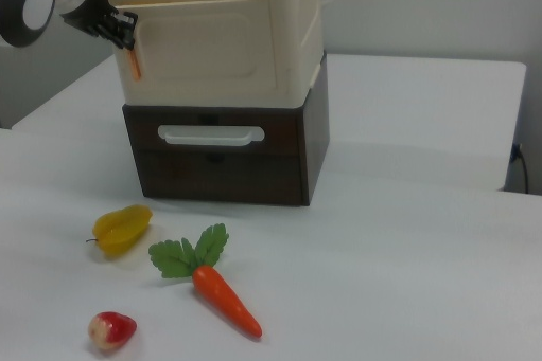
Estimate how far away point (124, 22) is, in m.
1.002
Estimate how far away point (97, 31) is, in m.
1.037
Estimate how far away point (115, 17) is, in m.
0.995
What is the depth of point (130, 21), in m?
0.999
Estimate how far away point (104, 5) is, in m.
0.968
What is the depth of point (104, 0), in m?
0.968
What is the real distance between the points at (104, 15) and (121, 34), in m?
0.079
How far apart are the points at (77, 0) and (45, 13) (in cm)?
9.6
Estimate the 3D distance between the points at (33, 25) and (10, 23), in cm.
3.1
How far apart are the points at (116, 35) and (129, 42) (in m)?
0.043
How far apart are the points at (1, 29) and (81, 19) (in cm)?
18.1
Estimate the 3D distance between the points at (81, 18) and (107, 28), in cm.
6.8
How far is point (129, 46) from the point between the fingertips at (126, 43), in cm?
1.8
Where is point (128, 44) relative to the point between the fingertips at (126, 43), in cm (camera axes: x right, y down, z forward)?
0.6, 0.6, -1.8
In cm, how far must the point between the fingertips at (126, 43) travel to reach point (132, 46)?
2.2
